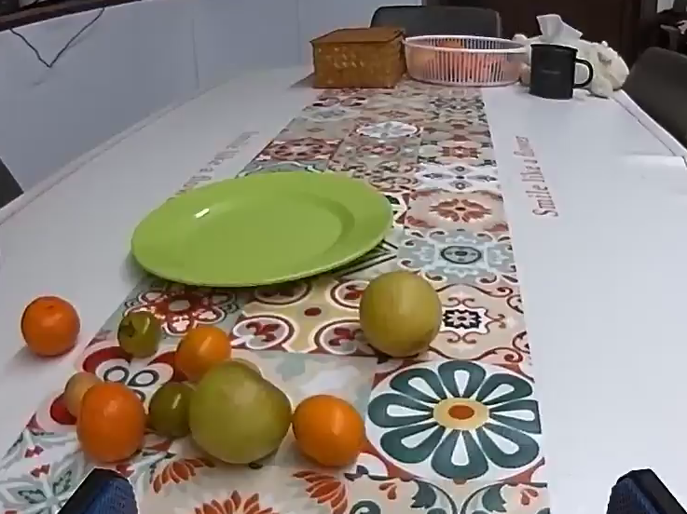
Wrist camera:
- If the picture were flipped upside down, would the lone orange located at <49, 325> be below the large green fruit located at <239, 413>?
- yes
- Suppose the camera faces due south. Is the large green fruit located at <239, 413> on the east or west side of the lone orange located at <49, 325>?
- west
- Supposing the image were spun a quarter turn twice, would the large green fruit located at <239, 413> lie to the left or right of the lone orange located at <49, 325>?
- left
